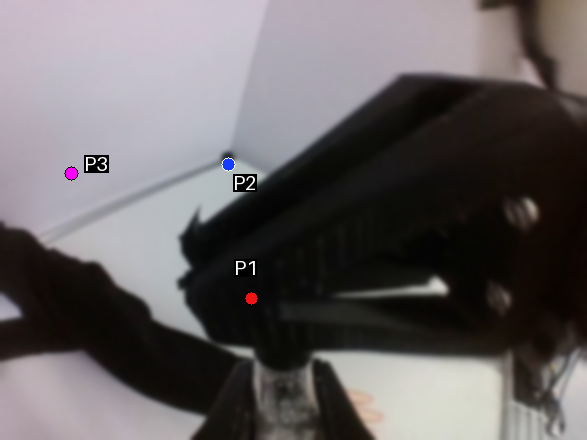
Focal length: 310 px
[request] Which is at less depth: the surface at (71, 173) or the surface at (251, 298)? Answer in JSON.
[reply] {"result": "surface at (251, 298)"}
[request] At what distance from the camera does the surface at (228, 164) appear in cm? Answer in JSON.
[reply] {"result_cm": 72.5}
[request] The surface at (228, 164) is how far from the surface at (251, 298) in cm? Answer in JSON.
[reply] {"result_cm": 68.6}
